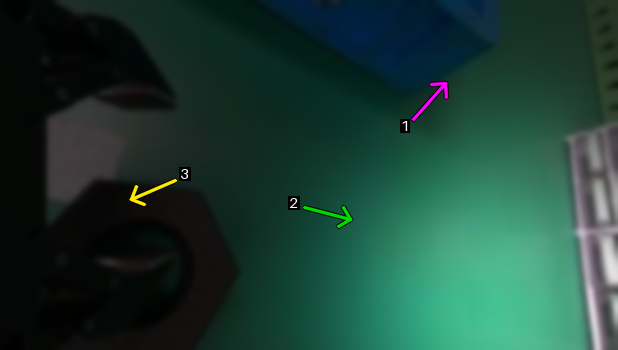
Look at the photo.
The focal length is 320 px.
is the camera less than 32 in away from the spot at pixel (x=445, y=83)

Yes

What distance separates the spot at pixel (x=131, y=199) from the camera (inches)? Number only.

5.9

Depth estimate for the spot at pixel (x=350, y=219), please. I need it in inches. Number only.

10.7

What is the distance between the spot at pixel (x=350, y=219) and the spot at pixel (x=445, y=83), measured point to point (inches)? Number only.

9.2

